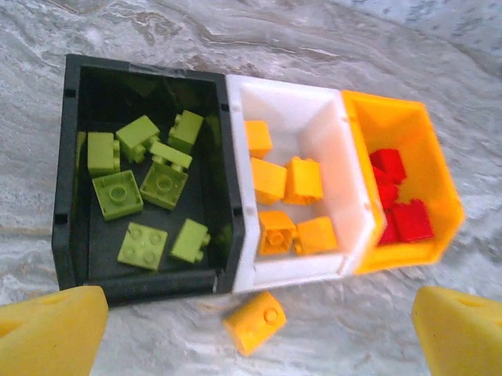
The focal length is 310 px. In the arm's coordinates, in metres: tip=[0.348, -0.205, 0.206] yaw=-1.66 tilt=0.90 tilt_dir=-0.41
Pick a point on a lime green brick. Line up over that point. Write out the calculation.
Lime green brick: pixel (103, 149)
Where the gripper would land: (176, 311)
Gap right in the picture ~ -0.074 m
Gap up in the picture ~ 0.123 m
Picture right, in the arm's axes = (cos(yaw), sin(yaw)) = (cos(-1.66), sin(-1.66)) = (-0.089, -0.996)
Picture up, in the arm's axes = (-sin(yaw), cos(yaw)) = (0.996, -0.089)
Move = gap right * picture right + gap up * picture up = -0.074 * (-0.089, -0.996) + 0.123 * (0.996, -0.089) = (0.129, 0.063) m
Goal = tip + move = (0.348, -0.205) + (0.129, 0.063) = (0.477, -0.142) m
Distance to move = sqrt(0.129**2 + 0.063**2) = 0.144 m
Already lined up (within 0.02 m)? 0.144 >= 0.02, so no
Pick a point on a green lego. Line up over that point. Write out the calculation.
Green lego: pixel (119, 197)
Where the gripper would land: (176, 311)
Gap right in the picture ~ -0.057 m
Gap up in the picture ~ 0.087 m
Picture right, in the arm's axes = (cos(yaw), sin(yaw)) = (cos(-1.66), sin(-1.66)) = (-0.089, -0.996)
Picture up, in the arm's axes = (-sin(yaw), cos(yaw)) = (0.996, -0.089)
Move = gap right * picture right + gap up * picture up = -0.057 * (-0.089, -0.996) + 0.087 * (0.996, -0.089) = (0.092, 0.049) m
Goal = tip + move = (0.348, -0.205) + (0.092, 0.049) = (0.440, -0.156) m
Distance to move = sqrt(0.092**2 + 0.049**2) = 0.104 m
Already lined up (within 0.02 m)? 0.104 >= 0.02, so no
